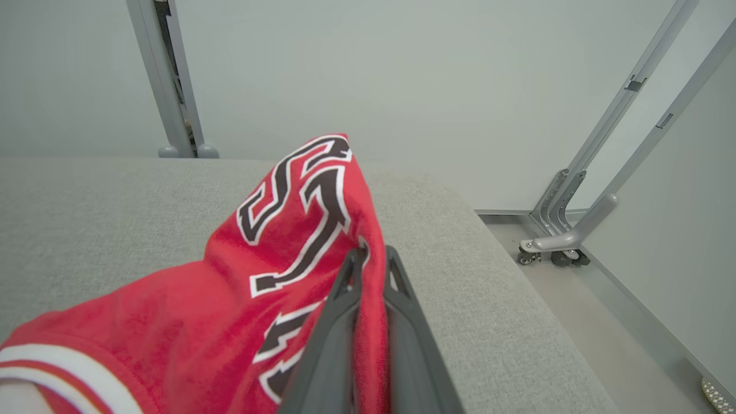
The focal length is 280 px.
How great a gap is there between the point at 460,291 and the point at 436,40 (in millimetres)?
463

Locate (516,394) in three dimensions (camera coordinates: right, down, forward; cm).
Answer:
(9.5, 10.7, 18.0)

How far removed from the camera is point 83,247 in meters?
0.209

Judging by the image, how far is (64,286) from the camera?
18.3cm

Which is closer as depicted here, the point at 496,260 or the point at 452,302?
the point at 452,302

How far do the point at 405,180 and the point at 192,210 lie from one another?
24.9 centimetres

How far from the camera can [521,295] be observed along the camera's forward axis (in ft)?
0.806

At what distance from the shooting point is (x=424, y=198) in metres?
0.349

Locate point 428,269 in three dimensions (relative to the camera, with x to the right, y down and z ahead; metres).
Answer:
(0.053, 0.037, 0.250)

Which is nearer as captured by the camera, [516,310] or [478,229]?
[516,310]

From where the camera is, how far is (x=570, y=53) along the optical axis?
0.555 metres

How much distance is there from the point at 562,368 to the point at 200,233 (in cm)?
29.8

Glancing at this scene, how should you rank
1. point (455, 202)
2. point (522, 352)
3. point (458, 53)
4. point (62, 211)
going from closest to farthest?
point (522, 352)
point (62, 211)
point (455, 202)
point (458, 53)

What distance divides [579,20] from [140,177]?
0.741m

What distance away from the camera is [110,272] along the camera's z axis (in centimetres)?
19.7

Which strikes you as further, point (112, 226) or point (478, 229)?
point (478, 229)

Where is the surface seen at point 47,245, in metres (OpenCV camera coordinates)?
(-0.243, 0.014, 0.206)

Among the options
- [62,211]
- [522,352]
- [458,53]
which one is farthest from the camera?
[458,53]

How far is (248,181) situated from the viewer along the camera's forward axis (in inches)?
12.33

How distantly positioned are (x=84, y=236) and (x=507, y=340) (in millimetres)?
336

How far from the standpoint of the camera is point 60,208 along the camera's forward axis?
237mm

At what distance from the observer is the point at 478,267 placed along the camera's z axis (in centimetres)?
26.5
